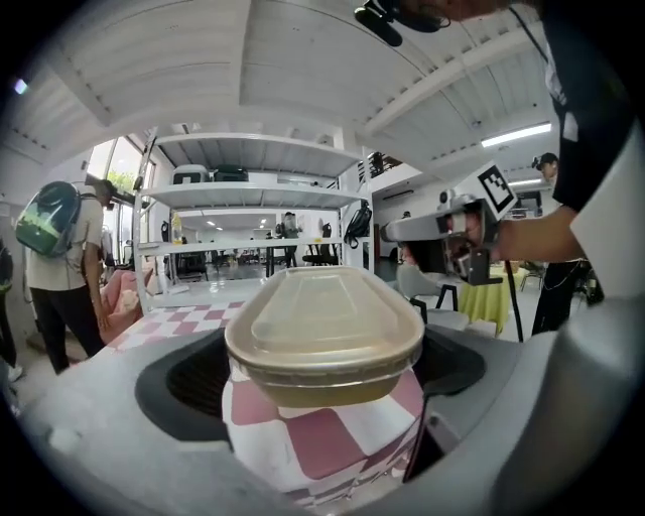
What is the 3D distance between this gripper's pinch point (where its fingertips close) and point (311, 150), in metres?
1.57

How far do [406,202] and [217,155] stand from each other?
17.849 feet

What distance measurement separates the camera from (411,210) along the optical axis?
182.16 inches

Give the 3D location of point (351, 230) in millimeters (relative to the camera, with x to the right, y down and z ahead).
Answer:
(276, -249, 1386)

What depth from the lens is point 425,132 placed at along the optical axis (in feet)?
6.42

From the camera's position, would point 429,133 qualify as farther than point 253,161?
Yes

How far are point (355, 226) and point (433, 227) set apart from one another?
125.7 centimetres

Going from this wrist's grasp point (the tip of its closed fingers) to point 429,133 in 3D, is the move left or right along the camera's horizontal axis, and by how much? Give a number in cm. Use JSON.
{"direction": "right", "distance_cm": 196.3}

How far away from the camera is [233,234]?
686.2cm

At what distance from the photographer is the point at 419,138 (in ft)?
7.11

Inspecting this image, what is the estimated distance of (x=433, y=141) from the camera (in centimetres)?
215.1

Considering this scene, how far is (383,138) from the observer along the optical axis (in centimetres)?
221.3

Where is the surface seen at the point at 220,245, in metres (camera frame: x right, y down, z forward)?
(-0.717, -0.082, 0.958)

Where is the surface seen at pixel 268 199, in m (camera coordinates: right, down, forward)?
(-0.513, -0.563, 1.377)

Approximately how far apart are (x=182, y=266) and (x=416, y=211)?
19.932 feet

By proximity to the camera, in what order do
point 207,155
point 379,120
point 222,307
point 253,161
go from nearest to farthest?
1. point 222,307
2. point 207,155
3. point 253,161
4. point 379,120

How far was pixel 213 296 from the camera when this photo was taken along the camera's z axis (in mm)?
968

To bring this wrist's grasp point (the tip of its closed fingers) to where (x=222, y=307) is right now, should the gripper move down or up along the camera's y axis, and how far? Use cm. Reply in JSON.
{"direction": "down", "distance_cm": 14.5}

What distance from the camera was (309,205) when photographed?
174.2 centimetres

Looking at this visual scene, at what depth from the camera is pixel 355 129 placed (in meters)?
1.97

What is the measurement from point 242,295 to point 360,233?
1130mm

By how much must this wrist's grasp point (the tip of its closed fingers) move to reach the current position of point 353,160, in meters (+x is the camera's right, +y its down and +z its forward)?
(0.336, -1.101, 1.362)

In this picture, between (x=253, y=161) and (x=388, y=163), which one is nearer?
(x=253, y=161)

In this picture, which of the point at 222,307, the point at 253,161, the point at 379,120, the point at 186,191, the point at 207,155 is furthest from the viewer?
the point at 379,120

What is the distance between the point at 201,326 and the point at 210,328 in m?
0.04

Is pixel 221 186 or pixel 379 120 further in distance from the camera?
pixel 379 120

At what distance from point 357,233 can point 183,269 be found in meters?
2.26
